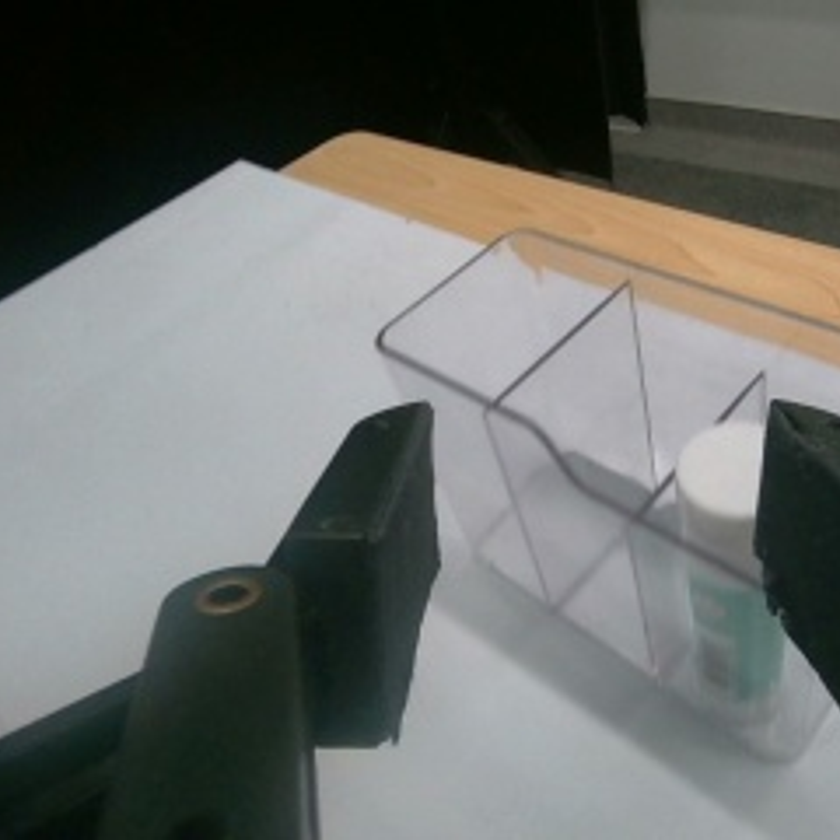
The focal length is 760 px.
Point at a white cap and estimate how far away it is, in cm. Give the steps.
Location: (719, 463)
Edge pixels: (719, 428), (719, 554)
Span in the image = 554 − 428 = 126 px
True span ≈ 2.7 cm
Distance from the camera = focal length × true span ÷ span in the image = 760 × 2.7 ÷ 126 = 16.3 cm
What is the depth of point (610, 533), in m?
0.179
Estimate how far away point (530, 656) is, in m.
0.242
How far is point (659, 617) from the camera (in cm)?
18.8
